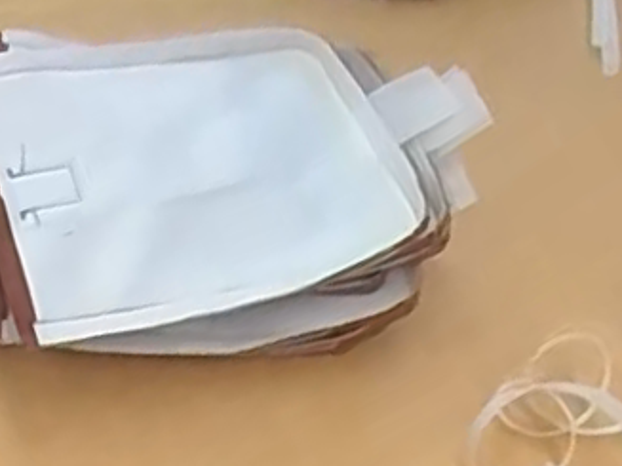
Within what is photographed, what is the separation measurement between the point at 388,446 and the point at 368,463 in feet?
0.044

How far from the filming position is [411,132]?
0.479 m

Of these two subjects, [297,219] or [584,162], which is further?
[584,162]

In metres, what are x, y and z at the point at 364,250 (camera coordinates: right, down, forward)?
(0.021, 0.007, 0.441)

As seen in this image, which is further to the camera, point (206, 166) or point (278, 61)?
point (278, 61)

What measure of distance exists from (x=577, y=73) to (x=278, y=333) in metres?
0.278

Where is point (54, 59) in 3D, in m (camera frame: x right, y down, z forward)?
(-0.105, -0.071, 0.442)

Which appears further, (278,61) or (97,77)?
(278,61)

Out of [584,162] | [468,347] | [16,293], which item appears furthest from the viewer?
[584,162]

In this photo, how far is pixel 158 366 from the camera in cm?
44.1

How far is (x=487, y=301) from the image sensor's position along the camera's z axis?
1.684ft

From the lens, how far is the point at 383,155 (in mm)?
474

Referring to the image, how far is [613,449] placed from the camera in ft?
1.532

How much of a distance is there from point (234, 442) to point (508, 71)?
298 millimetres

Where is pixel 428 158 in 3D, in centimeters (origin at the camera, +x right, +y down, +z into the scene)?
(5.0, -3.1, 47.8)

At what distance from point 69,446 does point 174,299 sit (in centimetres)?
7.0

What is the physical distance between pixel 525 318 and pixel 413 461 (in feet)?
0.342

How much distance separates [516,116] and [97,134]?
0.261 metres

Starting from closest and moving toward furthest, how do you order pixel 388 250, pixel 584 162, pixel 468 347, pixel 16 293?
pixel 16 293
pixel 388 250
pixel 468 347
pixel 584 162

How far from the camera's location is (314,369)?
460 millimetres

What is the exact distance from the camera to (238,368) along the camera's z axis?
17.76 inches

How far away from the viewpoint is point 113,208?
1.380 ft

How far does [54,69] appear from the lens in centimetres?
43.6
